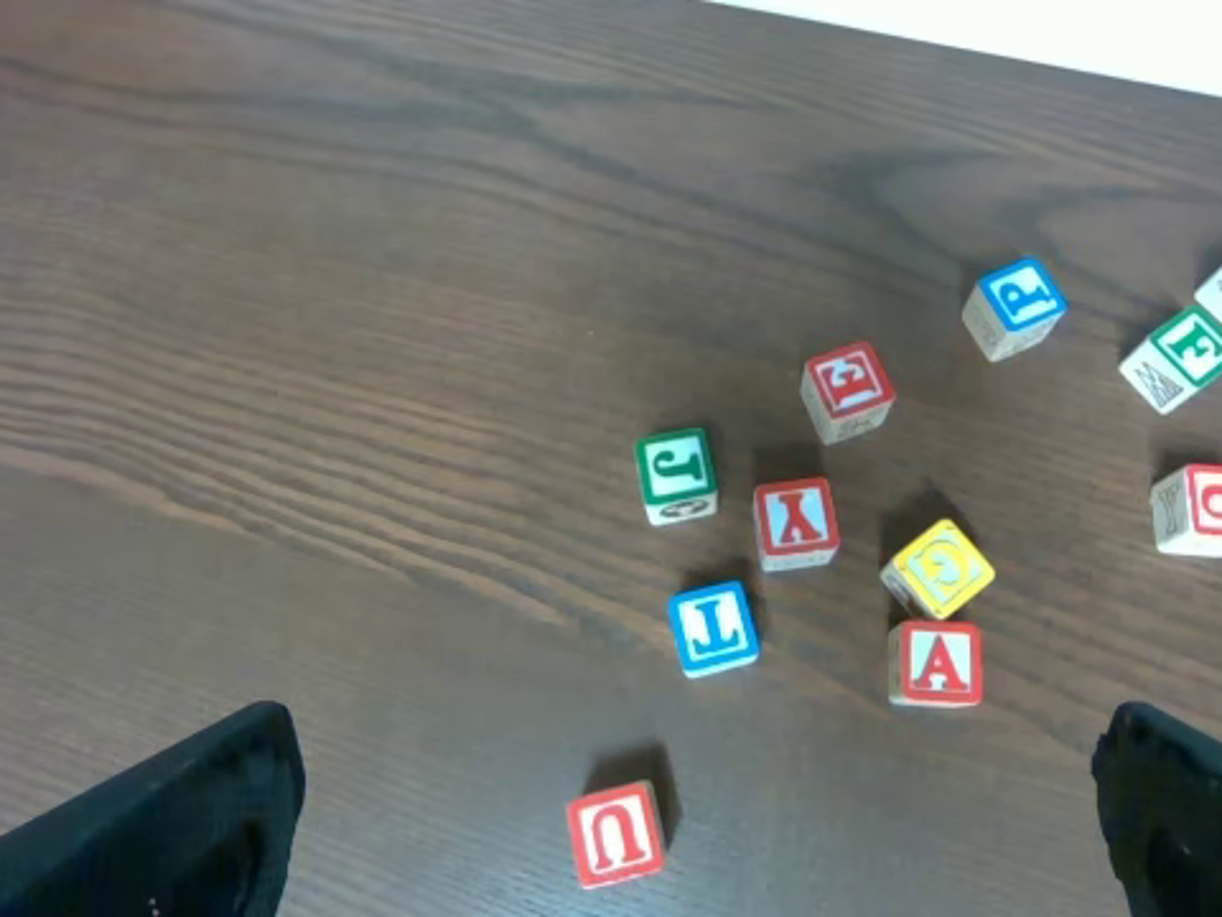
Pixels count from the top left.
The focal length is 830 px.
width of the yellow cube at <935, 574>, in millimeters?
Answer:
Approximately 35 mm.
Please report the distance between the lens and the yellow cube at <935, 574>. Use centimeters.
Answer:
Approximately 32.4 cm.
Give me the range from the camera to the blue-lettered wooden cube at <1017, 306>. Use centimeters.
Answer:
Approximately 36.0 cm.
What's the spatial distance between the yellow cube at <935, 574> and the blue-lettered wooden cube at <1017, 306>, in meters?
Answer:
Approximately 0.126 m.
